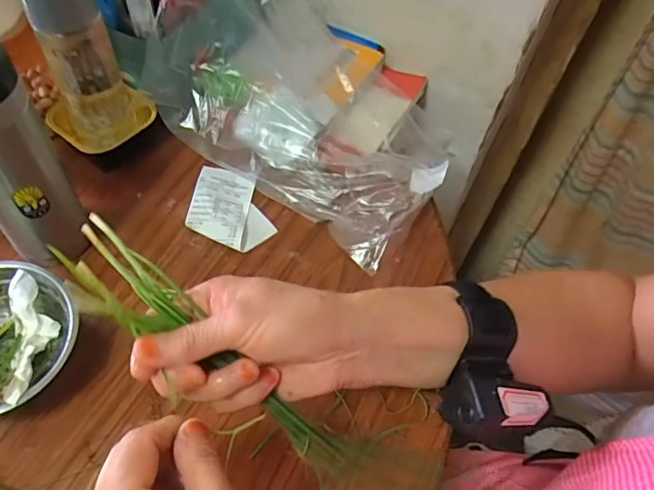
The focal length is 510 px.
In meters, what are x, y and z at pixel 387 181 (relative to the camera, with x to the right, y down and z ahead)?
(0.053, -0.055, 0.484)

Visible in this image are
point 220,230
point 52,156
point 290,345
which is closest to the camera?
point 290,345

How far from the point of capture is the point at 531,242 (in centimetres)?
86.8

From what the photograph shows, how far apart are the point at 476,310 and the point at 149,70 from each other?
36.5 cm

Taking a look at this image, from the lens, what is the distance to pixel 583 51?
68.6 centimetres

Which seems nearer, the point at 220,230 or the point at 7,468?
the point at 7,468

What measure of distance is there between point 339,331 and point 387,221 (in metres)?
0.210

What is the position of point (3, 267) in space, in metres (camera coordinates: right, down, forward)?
(-0.255, 0.019, 0.386)

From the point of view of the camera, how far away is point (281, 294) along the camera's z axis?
29.1 centimetres

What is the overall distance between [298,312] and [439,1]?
396 mm

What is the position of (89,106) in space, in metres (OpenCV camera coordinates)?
(-0.217, -0.123, 0.467)

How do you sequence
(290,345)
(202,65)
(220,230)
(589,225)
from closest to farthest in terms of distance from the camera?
(290,345) → (220,230) → (202,65) → (589,225)

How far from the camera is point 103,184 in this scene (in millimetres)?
494

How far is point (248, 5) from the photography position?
47.5 centimetres

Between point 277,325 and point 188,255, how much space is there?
8.34 inches

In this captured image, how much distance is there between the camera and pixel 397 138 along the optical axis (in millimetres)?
552

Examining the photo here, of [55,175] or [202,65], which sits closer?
[55,175]

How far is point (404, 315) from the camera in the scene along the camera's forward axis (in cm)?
30.8

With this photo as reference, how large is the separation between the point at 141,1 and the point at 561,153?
0.676m

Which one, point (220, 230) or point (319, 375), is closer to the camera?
point (319, 375)

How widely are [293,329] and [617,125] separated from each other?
0.590 metres

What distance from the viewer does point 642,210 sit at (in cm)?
75.3

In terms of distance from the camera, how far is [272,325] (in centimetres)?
27.4
